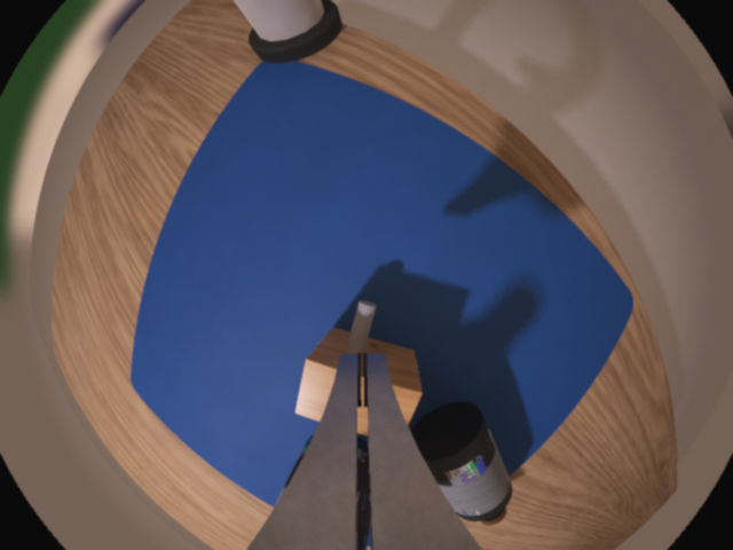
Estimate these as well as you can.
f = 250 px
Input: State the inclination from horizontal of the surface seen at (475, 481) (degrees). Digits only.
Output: 11
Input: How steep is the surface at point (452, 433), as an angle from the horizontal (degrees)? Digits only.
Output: 90
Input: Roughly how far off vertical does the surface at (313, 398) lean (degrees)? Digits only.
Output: 90
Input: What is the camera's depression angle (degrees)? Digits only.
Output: 82
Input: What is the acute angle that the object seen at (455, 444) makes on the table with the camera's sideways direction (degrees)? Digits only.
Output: 61
